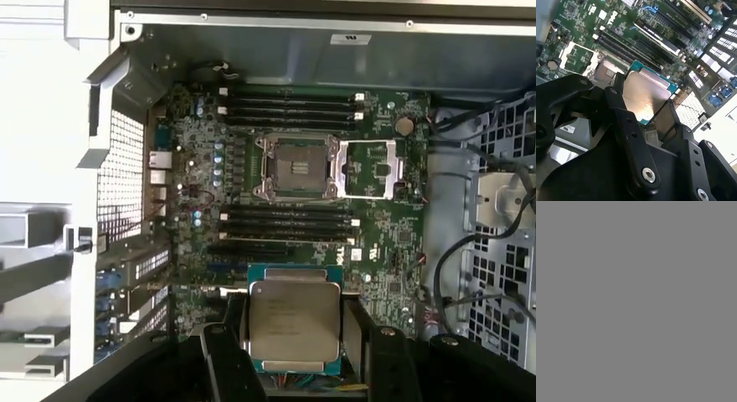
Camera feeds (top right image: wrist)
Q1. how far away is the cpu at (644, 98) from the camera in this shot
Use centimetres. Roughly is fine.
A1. The distance from the camera to the cpu at (644, 98) comes out to 15 cm.

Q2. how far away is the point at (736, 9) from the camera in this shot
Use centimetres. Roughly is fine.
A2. The distance from the camera to the point at (736, 9) comes out to 26 cm.

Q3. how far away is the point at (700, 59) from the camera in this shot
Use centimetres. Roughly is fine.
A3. The distance from the camera to the point at (700, 59) comes out to 35 cm.

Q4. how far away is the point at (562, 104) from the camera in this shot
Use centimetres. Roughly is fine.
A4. The distance from the camera to the point at (562, 104) comes out to 9 cm.

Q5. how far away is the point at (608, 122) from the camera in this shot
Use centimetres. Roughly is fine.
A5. The distance from the camera to the point at (608, 122) comes out to 9 cm.

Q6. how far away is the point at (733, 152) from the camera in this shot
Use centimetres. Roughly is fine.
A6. The distance from the camera to the point at (733, 152) comes out to 55 cm.

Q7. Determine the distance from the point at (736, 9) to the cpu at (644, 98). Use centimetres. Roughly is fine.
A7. The Euclidean distance from the point at (736, 9) to the cpu at (644, 98) measures 24 cm.

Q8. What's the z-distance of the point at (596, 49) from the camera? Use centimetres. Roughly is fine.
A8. The estimated depth of the point at (596, 49) from the camera is 34 cm.

